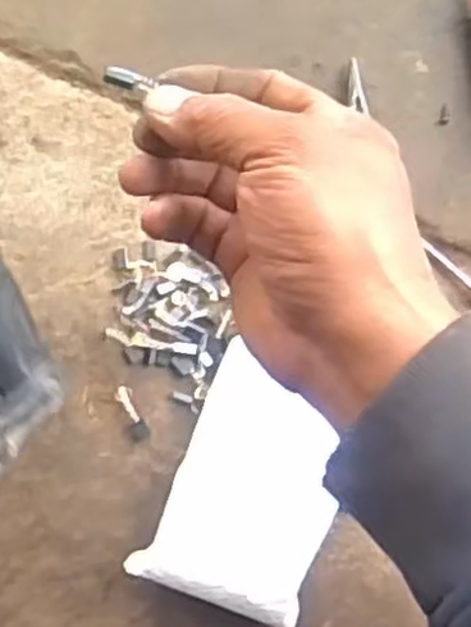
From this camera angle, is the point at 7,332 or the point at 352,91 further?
the point at 352,91

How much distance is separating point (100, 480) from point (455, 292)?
301mm

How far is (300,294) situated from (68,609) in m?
0.421

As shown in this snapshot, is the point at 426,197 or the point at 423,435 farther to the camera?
the point at 426,197

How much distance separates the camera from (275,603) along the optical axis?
60.8cm

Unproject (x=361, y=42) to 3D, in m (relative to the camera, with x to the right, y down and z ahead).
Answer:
(0.097, -0.209, 0.664)

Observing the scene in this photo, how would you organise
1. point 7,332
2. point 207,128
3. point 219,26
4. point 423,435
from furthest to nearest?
point 219,26
point 7,332
point 207,128
point 423,435

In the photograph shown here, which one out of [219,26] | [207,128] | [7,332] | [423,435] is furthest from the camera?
[219,26]

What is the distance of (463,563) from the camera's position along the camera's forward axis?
27.1cm

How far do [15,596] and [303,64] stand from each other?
0.436 metres

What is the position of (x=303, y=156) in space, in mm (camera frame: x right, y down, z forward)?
(23, -53, 291)

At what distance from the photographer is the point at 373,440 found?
28.7 centimetres

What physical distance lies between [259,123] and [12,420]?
28.1 centimetres

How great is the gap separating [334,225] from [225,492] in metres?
0.362

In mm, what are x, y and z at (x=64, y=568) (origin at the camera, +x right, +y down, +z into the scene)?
(-119, 178, 629)

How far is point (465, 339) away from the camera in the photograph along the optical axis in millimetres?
278

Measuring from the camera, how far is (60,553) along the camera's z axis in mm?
631

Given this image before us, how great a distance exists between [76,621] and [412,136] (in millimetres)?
430

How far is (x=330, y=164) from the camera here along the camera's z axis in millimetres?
294

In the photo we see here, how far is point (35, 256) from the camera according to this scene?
640mm

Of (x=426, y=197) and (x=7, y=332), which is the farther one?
(x=426, y=197)

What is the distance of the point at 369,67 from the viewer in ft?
2.177

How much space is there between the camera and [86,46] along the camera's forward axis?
0.650 m
